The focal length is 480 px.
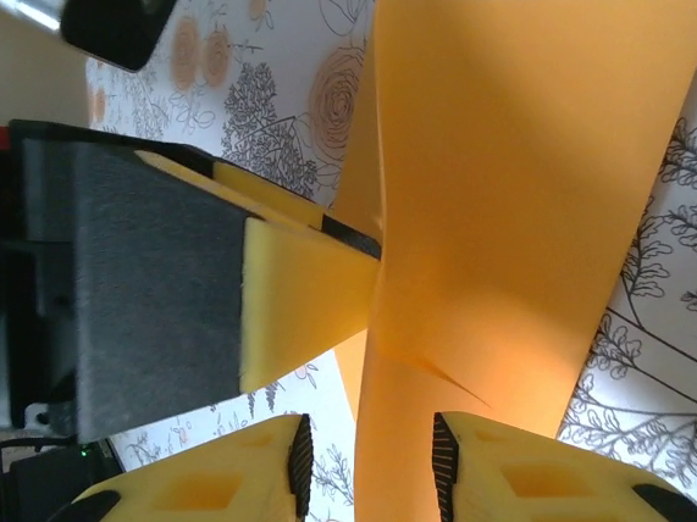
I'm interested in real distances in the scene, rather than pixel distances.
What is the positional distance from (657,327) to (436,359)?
0.057 meters

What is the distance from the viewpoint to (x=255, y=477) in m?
0.069

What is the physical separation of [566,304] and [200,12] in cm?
23.6

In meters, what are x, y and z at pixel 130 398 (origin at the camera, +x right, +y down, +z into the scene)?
(-0.043, 0.027, 0.096)

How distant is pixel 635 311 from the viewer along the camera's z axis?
98 mm

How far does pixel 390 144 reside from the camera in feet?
0.468

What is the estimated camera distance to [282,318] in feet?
0.315

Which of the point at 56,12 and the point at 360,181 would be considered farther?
the point at 360,181

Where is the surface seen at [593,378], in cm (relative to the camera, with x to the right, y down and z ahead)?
(5.5, 2.7, 10.5)

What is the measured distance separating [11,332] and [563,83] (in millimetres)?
130

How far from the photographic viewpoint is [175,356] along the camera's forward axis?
9.5cm

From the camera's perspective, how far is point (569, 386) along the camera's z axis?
109 millimetres

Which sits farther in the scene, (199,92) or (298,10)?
(199,92)

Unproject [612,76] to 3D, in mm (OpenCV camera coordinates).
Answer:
(56, -39, 97)

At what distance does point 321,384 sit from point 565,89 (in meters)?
0.132

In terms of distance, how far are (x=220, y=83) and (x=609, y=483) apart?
23.0 centimetres

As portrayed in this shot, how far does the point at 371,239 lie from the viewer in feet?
0.499

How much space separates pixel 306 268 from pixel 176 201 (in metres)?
0.028

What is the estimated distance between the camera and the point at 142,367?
0.311 feet

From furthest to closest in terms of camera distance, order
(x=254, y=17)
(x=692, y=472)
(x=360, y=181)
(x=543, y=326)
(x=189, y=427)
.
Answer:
(x=189, y=427) → (x=254, y=17) → (x=360, y=181) → (x=543, y=326) → (x=692, y=472)

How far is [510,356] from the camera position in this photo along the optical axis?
119 millimetres

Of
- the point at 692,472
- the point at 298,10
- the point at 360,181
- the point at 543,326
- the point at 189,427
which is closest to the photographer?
the point at 692,472

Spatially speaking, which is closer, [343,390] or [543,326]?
[543,326]
